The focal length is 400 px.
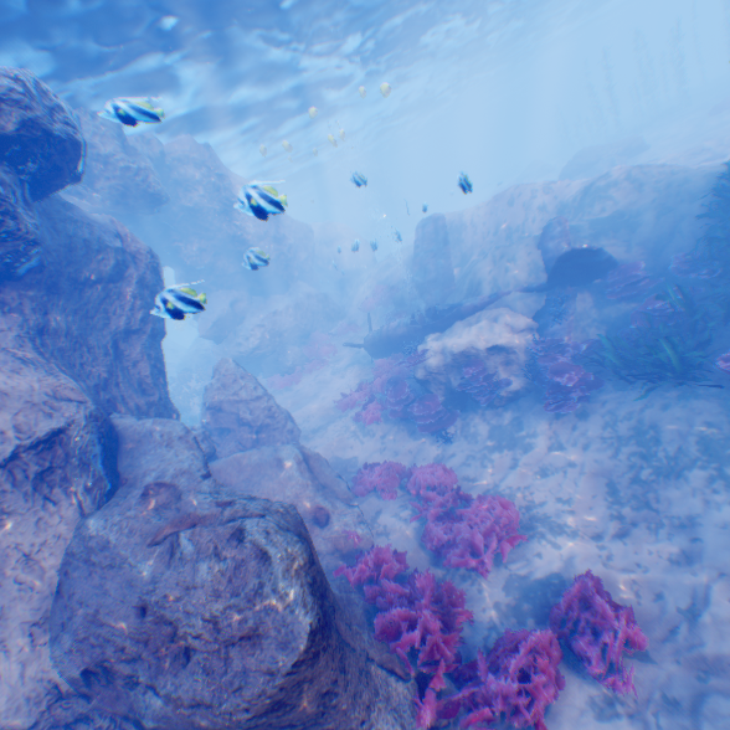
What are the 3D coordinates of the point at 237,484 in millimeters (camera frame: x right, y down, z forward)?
(-3397, 3215, 10699)

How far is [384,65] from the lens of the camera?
2562 cm

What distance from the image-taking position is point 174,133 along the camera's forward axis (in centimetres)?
1926

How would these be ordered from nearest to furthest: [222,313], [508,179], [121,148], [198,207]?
[121,148] < [198,207] < [222,313] < [508,179]

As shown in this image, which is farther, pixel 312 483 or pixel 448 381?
pixel 448 381

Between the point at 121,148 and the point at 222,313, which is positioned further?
the point at 222,313

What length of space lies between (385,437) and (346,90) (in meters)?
24.5

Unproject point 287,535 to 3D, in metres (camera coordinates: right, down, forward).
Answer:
(-1.04, 2.30, 5.35)

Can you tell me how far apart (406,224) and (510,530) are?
2068 inches

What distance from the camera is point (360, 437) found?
1420 centimetres

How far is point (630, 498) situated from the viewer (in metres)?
7.92

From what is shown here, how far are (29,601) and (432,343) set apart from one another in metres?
11.4

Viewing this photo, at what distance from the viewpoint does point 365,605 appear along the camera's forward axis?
21.8ft

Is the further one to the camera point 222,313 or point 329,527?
point 222,313

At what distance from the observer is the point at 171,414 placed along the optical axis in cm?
1131

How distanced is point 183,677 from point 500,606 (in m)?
4.86

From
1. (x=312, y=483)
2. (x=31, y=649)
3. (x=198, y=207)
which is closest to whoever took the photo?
(x=31, y=649)

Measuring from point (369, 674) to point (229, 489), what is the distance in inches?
142

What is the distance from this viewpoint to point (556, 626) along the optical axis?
19.1 feet

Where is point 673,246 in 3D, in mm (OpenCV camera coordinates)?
(9024, -3459, 11430)

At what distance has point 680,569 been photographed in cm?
618

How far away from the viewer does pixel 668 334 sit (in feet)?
32.5

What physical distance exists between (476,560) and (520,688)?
243 centimetres
